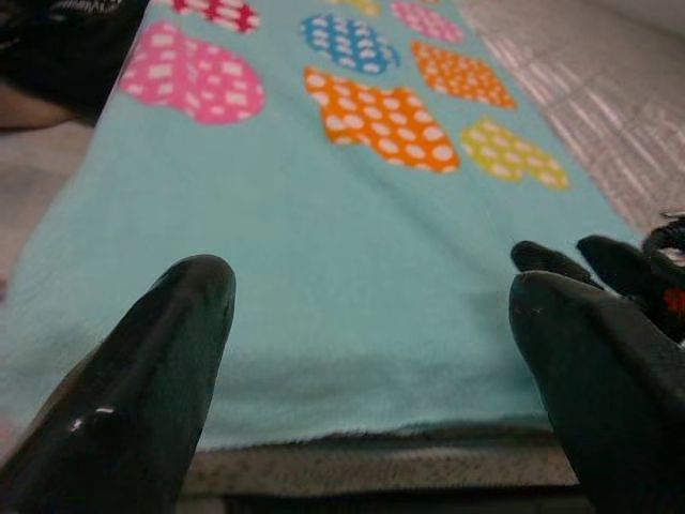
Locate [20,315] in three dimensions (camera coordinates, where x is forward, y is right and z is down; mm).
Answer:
(196, -148, 26)

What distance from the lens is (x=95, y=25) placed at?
78.4cm

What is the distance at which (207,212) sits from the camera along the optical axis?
266mm

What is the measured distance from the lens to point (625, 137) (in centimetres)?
64.8

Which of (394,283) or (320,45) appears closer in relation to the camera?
(394,283)

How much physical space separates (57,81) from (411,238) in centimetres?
84.1

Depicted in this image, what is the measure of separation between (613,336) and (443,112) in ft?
1.478

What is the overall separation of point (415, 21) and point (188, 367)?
2.340 feet

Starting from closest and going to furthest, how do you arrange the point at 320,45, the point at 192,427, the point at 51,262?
the point at 192,427 → the point at 51,262 → the point at 320,45

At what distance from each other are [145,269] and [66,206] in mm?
59

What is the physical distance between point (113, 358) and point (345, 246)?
0.750ft

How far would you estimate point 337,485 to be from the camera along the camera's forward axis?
340mm

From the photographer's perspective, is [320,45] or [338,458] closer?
[338,458]

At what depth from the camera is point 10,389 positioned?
7.19 inches

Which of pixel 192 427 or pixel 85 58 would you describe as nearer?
pixel 192 427

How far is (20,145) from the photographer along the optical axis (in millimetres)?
818

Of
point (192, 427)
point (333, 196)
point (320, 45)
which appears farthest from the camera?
point (320, 45)

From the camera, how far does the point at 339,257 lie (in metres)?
0.278

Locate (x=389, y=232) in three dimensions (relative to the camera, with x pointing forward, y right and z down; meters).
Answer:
(0.311, 0.030, -0.017)

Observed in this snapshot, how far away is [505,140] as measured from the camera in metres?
0.486

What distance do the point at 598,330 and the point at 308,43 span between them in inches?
19.28

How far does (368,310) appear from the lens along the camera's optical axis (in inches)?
10.17

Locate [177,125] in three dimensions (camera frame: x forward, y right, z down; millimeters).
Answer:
(310, -122, -94)
